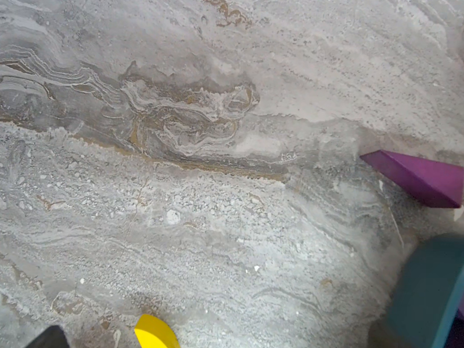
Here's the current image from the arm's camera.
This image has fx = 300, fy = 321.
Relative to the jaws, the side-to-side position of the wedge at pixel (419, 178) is 5.2 inches right.
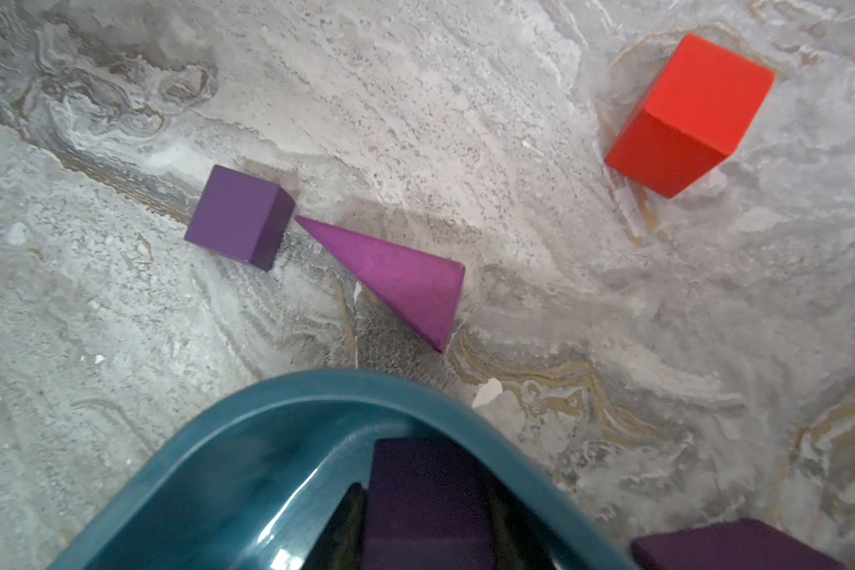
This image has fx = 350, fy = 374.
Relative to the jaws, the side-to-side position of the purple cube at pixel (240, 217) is 2.8 inches left.
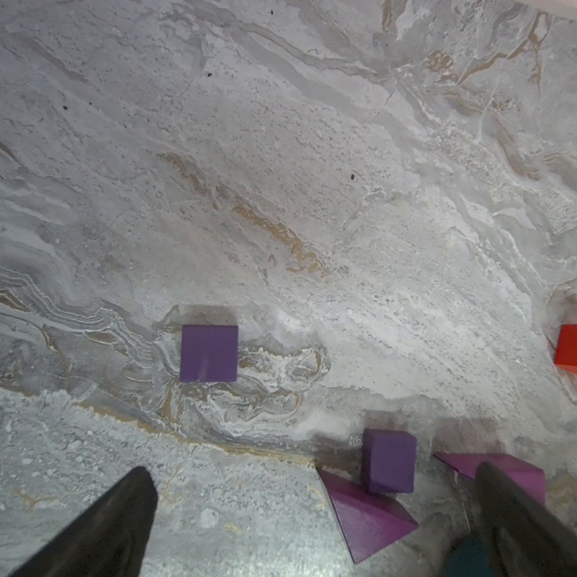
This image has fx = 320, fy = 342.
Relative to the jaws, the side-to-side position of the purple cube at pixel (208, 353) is 2.3 inches left.
